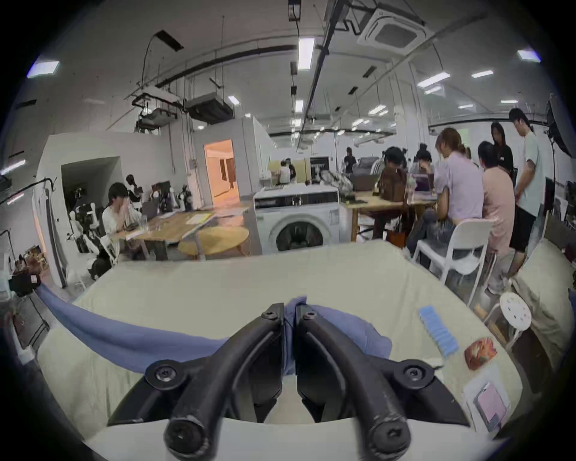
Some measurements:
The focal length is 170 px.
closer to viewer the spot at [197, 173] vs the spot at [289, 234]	the spot at [289, 234]
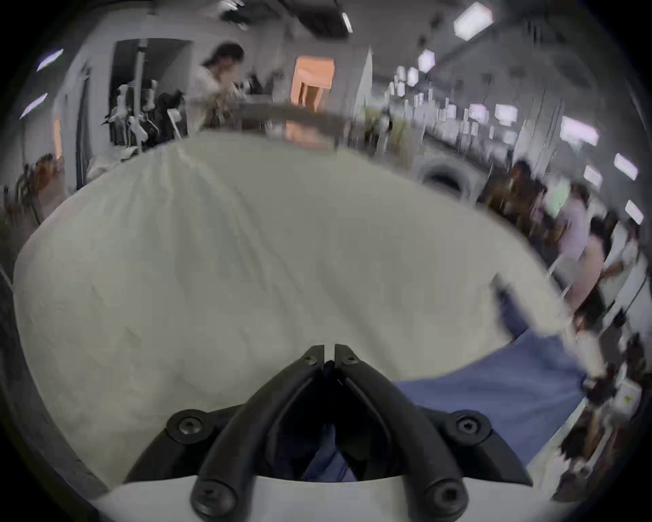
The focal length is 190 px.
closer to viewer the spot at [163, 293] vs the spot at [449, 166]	the spot at [163, 293]
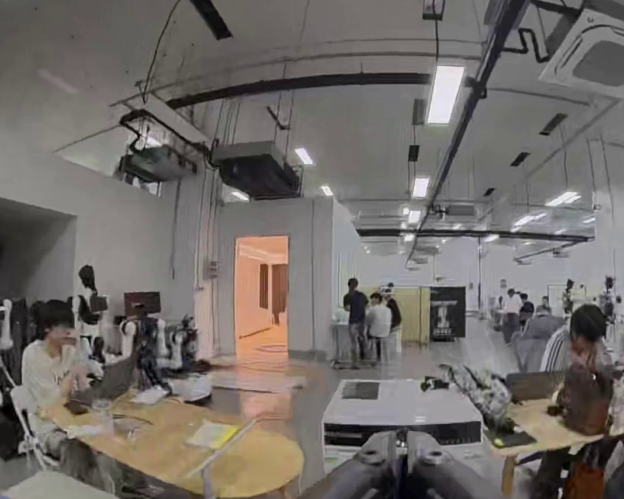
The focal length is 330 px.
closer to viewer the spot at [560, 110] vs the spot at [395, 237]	the spot at [560, 110]
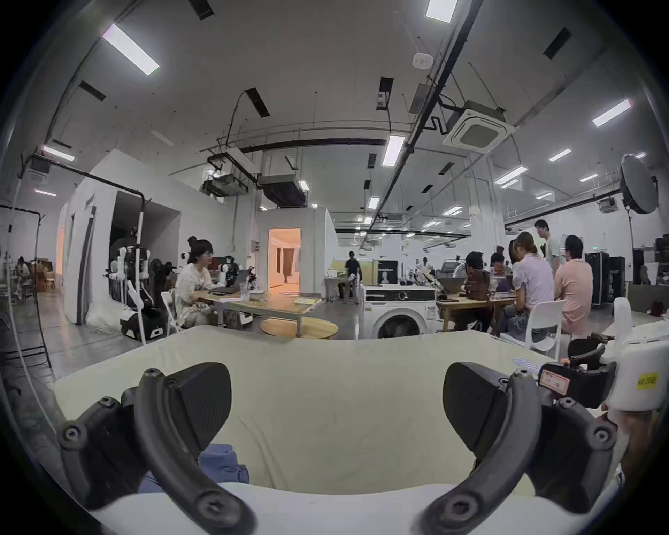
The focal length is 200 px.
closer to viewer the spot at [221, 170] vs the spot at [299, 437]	the spot at [299, 437]
